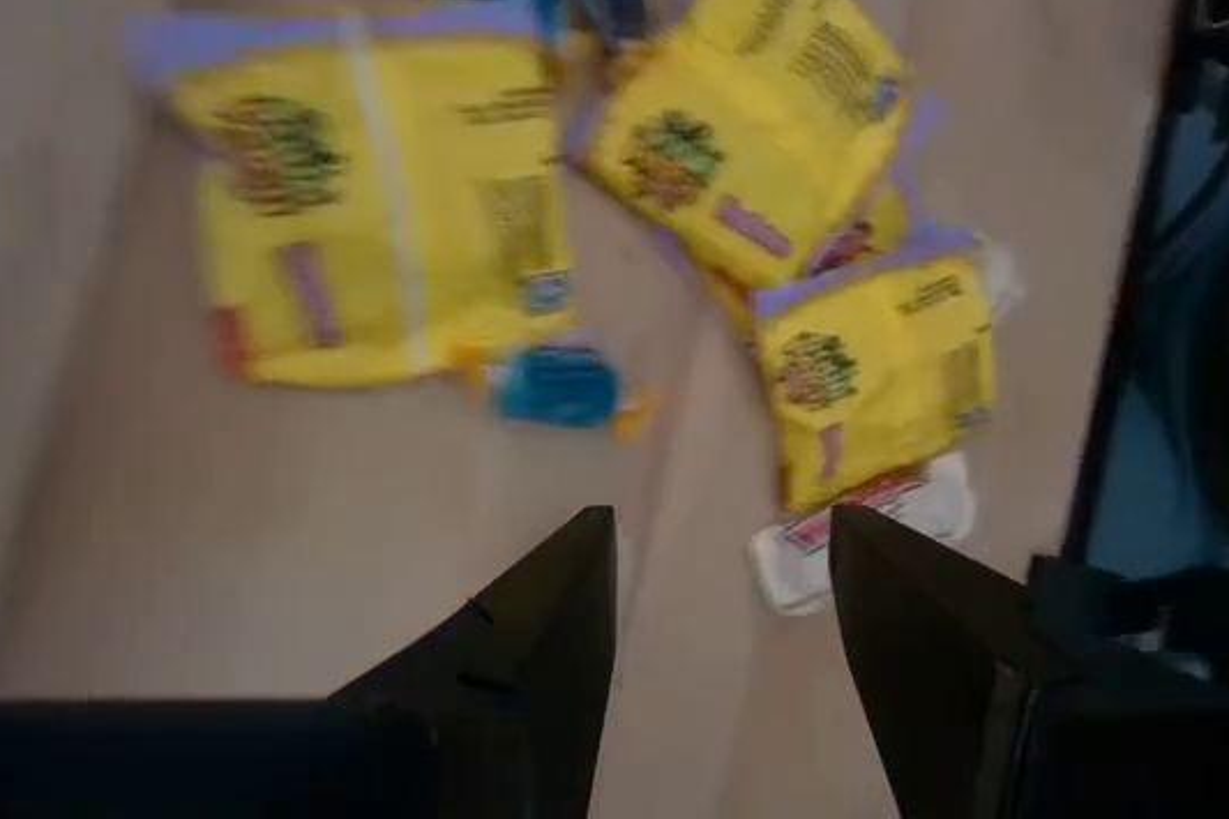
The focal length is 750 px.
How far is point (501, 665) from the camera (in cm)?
6.2
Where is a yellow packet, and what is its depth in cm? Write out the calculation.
Position in the image: (372, 123)
Edges: (199, 207), (557, 174)
Apparent span = sqrt((557 - 199)^2 + (207 - 174)^2) = 360 px
True span: about 7.3 cm
Distance from the camera = focal length * true span / apparent span = 750 * 7.3 / 360 = 15.2 cm
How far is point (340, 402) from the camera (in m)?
0.17
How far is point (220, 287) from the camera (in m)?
0.14
